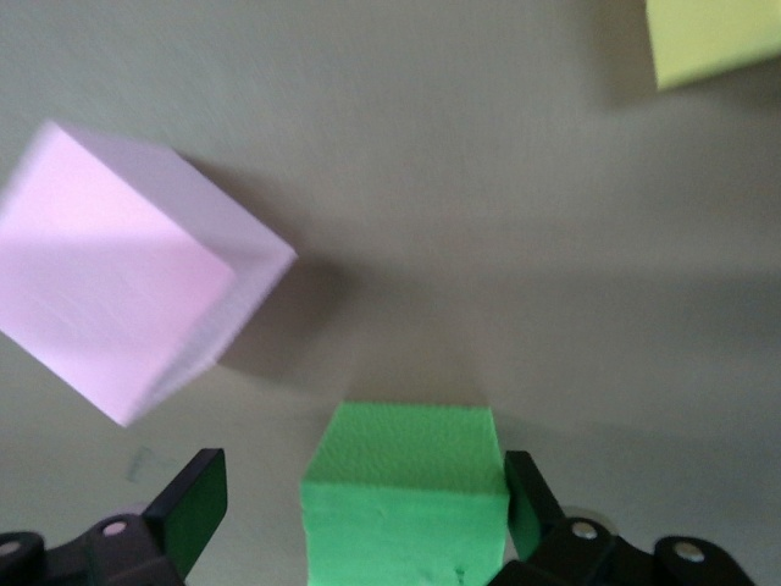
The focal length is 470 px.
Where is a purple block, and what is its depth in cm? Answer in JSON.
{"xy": [137, 269], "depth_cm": 12.5}
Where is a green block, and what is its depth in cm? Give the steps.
Location: (405, 497)
Endpoints: (302, 493), (507, 493)
Size in pixels = 507 - 302 = 205 px
Real size ~ 5.9 cm
Distance = focal length * real size / size in pixels = 470 * 5.9 / 205 = 13.5 cm
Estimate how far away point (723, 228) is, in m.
0.165
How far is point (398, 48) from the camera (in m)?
0.163
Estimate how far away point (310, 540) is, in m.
0.138
